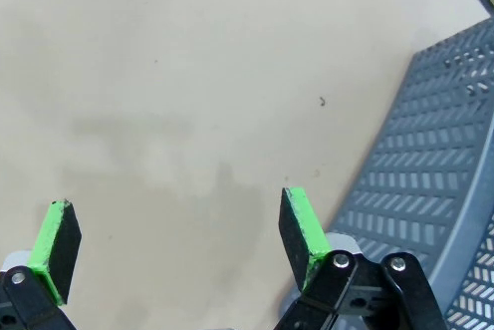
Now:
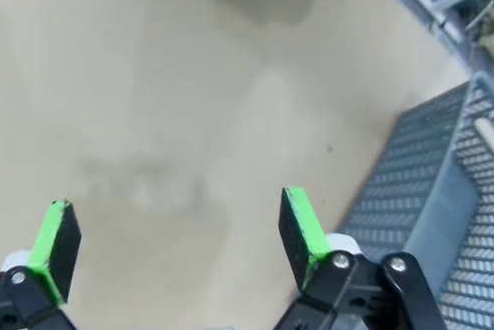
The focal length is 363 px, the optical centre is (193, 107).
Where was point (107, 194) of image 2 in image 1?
[16, 180]
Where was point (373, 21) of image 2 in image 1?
out of view
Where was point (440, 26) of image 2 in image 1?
out of view
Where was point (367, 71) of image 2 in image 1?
[367, 0]
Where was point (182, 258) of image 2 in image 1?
[123, 262]
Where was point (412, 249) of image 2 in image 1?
[433, 231]
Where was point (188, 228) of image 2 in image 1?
[128, 222]
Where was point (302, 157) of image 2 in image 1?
[285, 115]
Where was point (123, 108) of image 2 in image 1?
[32, 62]
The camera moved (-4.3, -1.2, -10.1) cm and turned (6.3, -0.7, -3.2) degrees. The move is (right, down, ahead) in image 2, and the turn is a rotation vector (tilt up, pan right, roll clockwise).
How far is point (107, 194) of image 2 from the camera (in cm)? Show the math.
Match in image 1: (16, 180)
Lens distortion: too large to triangulate
Depth ≈ 32.2 cm
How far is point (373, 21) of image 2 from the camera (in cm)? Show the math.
Match in image 1: out of view, so can't triangulate
Depth ≈ 42.2 cm
